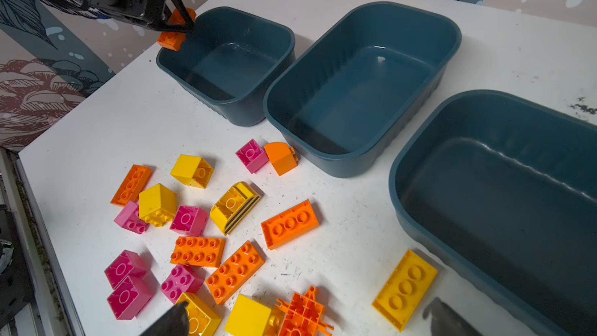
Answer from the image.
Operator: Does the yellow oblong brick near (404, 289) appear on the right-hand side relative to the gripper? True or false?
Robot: true
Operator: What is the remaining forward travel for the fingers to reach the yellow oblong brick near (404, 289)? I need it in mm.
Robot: around 99 mm
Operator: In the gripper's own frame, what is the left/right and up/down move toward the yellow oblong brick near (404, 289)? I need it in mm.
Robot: 92 mm to the right / 108 mm down
